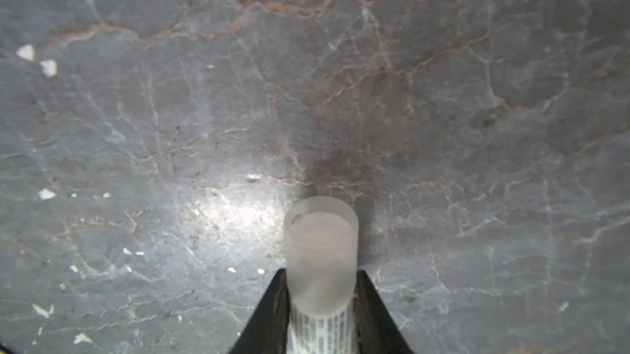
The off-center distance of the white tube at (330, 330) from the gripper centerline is 0.004 meters to the right.
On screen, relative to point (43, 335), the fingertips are higher.
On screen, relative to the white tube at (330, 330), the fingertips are higher.
